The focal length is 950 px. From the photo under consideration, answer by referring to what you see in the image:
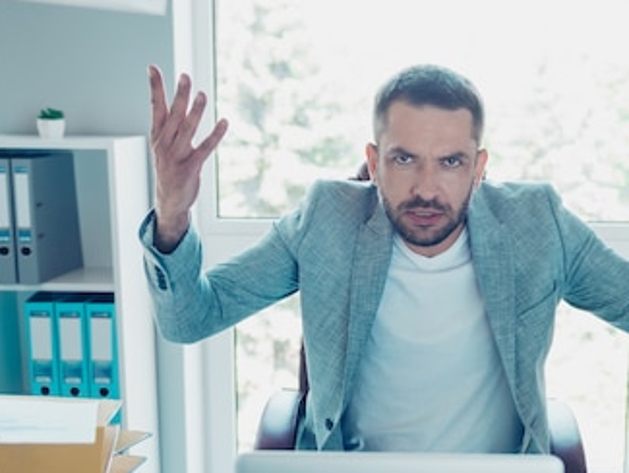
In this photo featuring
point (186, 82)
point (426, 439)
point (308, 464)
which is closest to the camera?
point (308, 464)

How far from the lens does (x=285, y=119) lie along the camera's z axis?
3.02 meters

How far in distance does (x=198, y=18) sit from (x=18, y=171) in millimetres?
769

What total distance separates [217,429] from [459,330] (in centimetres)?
149

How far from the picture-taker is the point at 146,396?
278 centimetres

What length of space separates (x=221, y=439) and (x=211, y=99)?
3.55 ft

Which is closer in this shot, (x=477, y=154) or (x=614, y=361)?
(x=477, y=154)

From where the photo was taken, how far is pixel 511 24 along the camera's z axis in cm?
291

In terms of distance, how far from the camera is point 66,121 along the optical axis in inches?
113

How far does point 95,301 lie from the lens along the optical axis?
2621 mm

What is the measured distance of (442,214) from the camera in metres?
1.76

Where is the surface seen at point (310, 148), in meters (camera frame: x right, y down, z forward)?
(-0.01, -0.27, 3.02)

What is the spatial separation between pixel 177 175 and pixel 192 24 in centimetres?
152

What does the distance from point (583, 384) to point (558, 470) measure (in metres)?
2.22

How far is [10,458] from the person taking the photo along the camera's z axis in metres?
1.16

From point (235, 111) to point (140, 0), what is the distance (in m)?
0.44

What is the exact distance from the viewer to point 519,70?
292 cm

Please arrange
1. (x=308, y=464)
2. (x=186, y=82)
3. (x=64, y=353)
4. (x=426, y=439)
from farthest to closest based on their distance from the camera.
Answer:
1. (x=64, y=353)
2. (x=426, y=439)
3. (x=186, y=82)
4. (x=308, y=464)

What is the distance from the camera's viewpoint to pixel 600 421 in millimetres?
3043

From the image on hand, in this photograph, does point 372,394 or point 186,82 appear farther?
point 372,394

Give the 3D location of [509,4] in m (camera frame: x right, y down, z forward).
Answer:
(0.60, -0.71, 2.91)

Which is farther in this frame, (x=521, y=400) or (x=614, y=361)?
(x=614, y=361)

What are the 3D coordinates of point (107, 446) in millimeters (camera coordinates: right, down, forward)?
(-261, 267, 1230)
